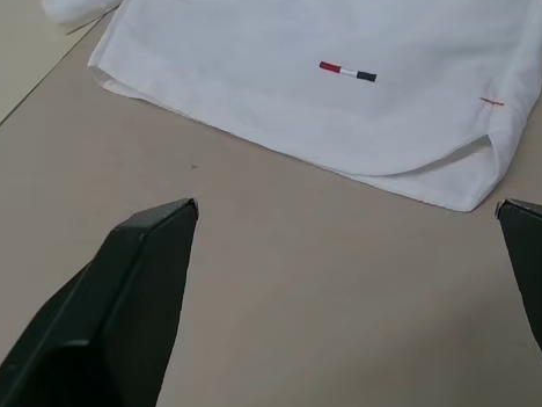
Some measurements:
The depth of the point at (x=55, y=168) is 29.5 cm.
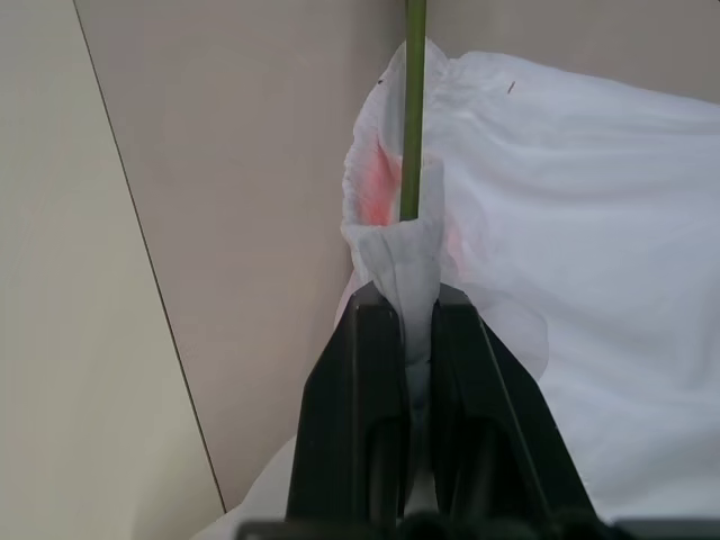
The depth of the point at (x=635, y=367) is 21.4 cm.
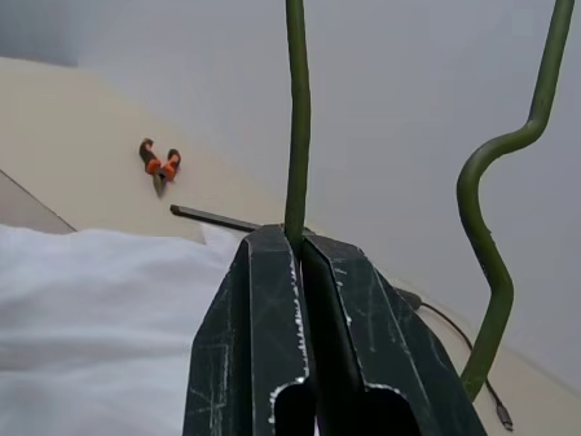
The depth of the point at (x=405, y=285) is 70.4 cm.
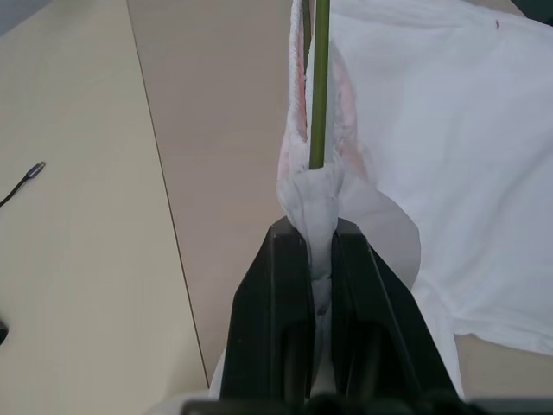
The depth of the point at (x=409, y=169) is 26.9 cm.
